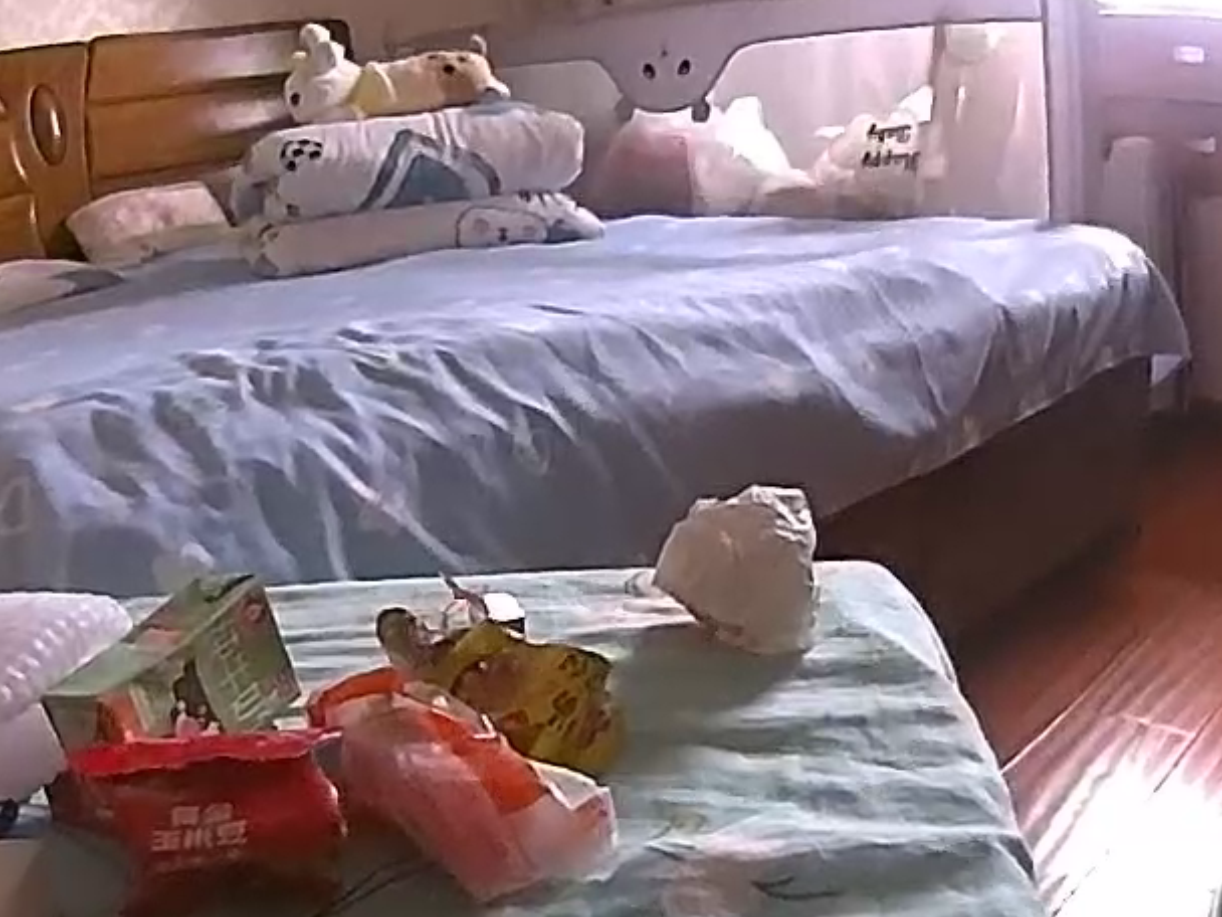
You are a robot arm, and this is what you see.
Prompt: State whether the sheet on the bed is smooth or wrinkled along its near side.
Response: Wrinkled

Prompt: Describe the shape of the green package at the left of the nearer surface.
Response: It is a box with flat sides and straight edges.

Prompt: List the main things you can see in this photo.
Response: There is a bed with pillows and a plush toy, and in front of it a cloth-covered surface with a green box, red, orange and yellow packages, and a crumpled white wad.

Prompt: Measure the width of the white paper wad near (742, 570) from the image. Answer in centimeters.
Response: approximately 7cm

